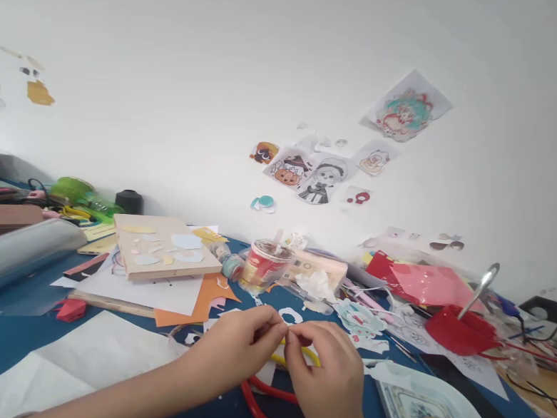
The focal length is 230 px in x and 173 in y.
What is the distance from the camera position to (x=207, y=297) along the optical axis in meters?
0.351

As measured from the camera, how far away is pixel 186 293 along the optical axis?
1.075 feet

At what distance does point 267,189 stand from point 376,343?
19.10 inches

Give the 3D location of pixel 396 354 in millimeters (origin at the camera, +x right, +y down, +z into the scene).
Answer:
(216, 355, 405)

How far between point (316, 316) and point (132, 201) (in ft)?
1.892

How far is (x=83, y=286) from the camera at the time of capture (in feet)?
0.883

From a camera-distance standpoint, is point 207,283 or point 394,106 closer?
point 207,283

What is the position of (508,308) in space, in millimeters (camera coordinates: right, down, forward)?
(606, 354, 628)

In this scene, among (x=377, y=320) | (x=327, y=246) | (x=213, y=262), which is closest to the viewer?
(x=213, y=262)

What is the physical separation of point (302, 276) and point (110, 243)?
1.325ft

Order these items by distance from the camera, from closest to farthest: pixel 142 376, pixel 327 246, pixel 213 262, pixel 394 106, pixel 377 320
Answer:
pixel 142 376 → pixel 213 262 → pixel 377 320 → pixel 394 106 → pixel 327 246

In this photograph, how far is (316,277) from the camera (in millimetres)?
474

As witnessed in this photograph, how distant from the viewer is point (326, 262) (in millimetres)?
504

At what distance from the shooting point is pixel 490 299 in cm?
66.8

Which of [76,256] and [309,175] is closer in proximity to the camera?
[76,256]

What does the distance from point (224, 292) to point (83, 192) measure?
535 millimetres

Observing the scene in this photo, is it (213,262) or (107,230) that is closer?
(213,262)

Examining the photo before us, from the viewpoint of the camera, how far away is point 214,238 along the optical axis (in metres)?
0.552

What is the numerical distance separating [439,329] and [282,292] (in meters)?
0.363

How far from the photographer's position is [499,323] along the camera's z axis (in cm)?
48.8

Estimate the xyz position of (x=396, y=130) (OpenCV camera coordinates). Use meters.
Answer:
(0.258, -0.227, 0.556)

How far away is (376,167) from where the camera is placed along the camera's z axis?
1.930 feet

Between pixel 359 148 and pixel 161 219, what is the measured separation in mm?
500
